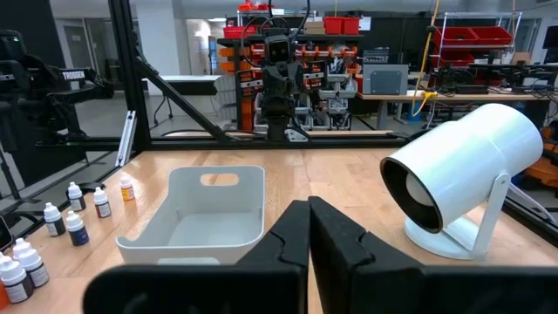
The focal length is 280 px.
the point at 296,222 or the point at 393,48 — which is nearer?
the point at 296,222

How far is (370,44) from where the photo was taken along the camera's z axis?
3.807m

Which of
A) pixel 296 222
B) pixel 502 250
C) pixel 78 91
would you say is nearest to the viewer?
pixel 296 222

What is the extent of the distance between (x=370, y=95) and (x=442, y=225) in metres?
2.051

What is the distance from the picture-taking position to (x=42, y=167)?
241.6cm

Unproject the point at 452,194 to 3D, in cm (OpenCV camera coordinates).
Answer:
(18.3, 3.8, 30.0)

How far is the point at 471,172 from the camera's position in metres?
0.303

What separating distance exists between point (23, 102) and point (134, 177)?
1.235ft

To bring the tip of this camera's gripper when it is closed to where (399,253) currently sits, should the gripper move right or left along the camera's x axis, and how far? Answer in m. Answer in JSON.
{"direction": "right", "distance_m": 0.017}

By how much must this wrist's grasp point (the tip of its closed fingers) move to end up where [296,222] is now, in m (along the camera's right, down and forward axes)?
(-0.006, 0.000, -0.028)

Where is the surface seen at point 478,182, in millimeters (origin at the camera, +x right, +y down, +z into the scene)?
(214, 27, 304)

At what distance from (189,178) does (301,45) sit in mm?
1965

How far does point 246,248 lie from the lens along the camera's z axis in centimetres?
25.2

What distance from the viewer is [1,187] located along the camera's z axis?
218.1 cm

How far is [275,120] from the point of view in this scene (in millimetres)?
743

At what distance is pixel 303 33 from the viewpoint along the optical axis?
2.133 meters

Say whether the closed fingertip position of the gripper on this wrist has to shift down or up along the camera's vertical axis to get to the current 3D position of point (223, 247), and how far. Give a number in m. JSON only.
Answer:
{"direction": "down", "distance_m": 0.060}

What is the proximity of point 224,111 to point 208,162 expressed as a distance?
2177mm

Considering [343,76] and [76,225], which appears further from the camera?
[343,76]

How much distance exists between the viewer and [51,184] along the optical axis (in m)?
2.357

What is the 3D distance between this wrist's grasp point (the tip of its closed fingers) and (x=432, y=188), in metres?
0.241

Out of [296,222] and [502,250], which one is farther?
[502,250]

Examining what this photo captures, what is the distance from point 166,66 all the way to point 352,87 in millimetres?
3351

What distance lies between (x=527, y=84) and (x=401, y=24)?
5.254ft

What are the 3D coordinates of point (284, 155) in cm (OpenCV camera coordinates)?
(1.1, -0.6, 71.0)

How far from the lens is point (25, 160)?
7.436 feet

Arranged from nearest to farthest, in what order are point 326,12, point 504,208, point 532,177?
1. point 504,208
2. point 532,177
3. point 326,12
